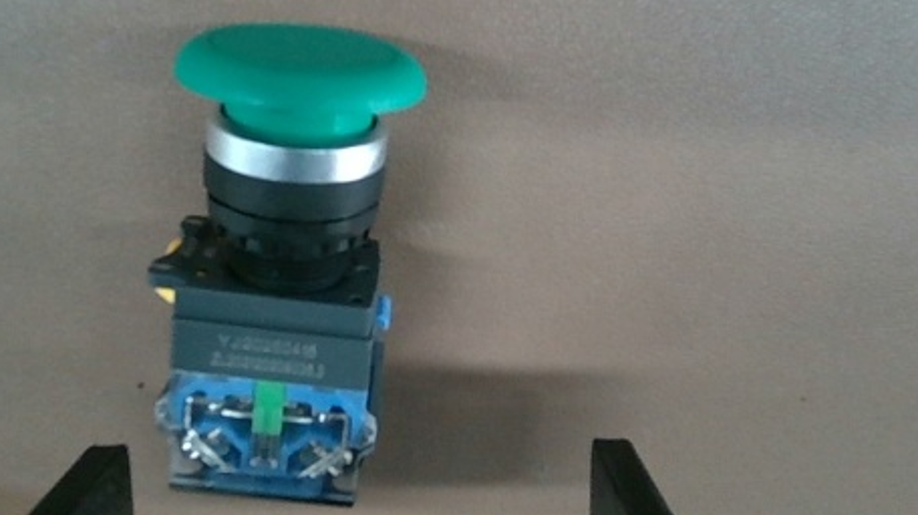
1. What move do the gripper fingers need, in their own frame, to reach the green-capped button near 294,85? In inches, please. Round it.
left by 0, up by 3 and back by 2
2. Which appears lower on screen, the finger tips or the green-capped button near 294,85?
the finger tips
